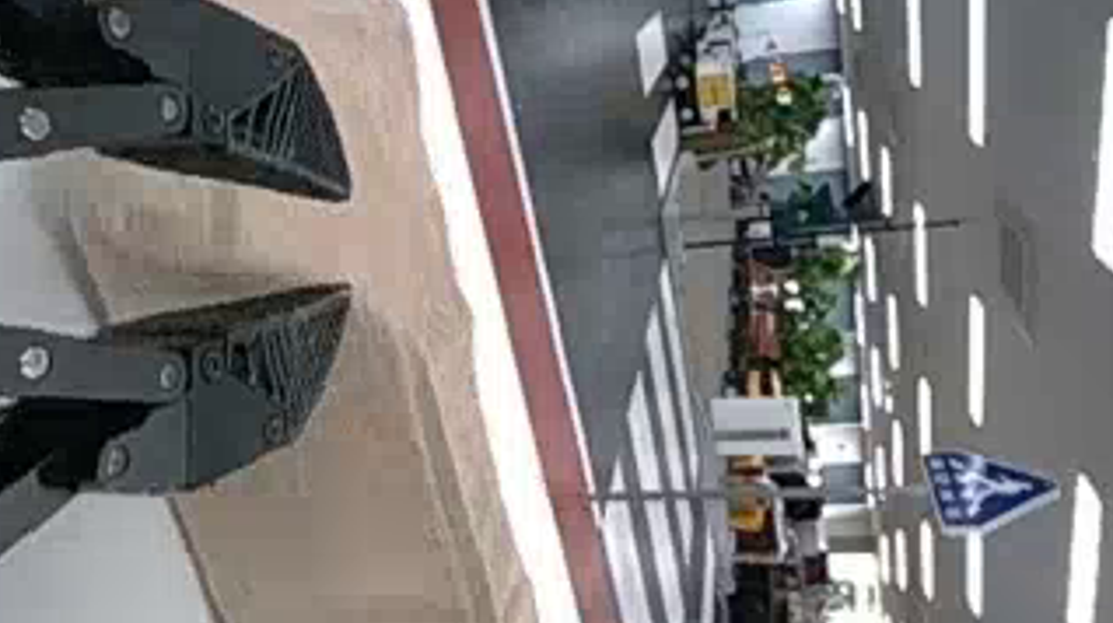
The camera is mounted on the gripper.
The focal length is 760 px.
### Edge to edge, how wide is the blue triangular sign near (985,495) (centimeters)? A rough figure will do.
It measures about 49 centimeters.

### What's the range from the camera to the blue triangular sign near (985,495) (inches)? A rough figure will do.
It's 121 inches away.

